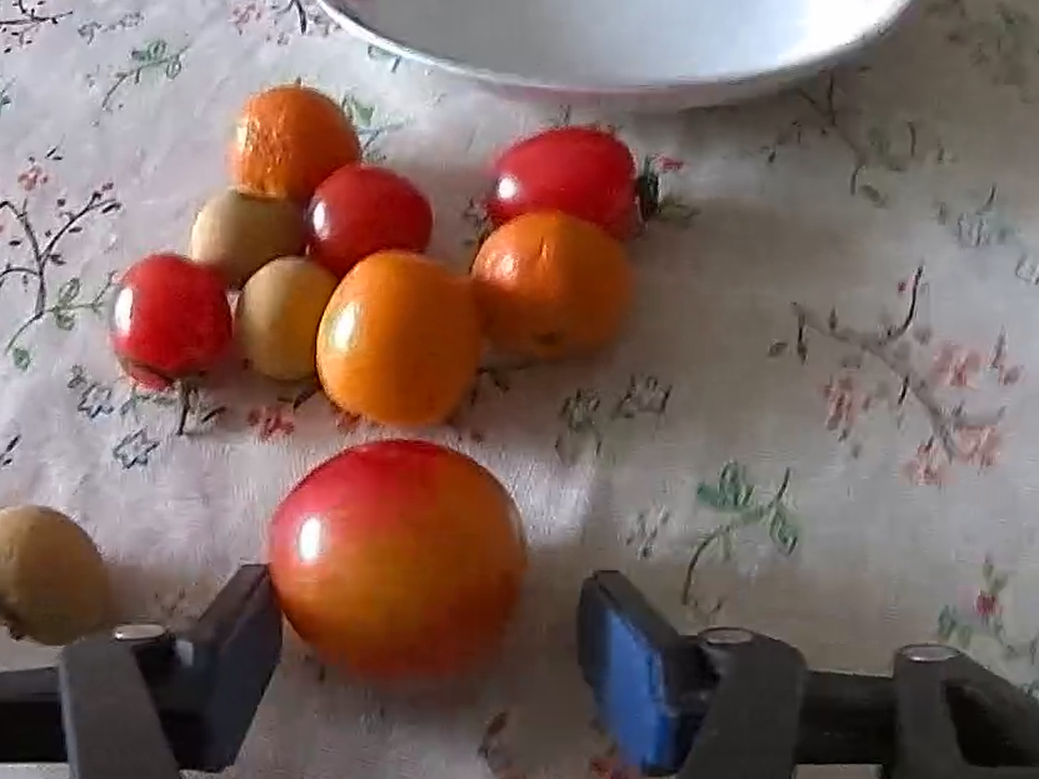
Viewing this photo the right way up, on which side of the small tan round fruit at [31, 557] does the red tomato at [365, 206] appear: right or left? right
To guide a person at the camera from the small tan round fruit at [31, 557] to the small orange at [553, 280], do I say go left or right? right
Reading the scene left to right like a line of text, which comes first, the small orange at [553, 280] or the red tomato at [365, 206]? the red tomato
